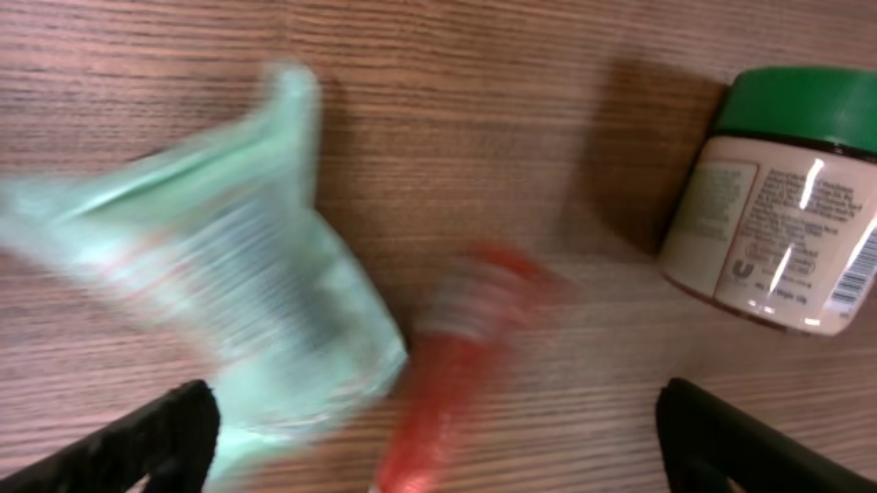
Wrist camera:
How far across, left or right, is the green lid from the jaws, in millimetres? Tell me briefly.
About 120 mm to the right, I think.

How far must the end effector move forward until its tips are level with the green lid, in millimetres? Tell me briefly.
Roughly 76 mm.

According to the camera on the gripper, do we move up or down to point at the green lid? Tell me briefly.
The gripper should go up.

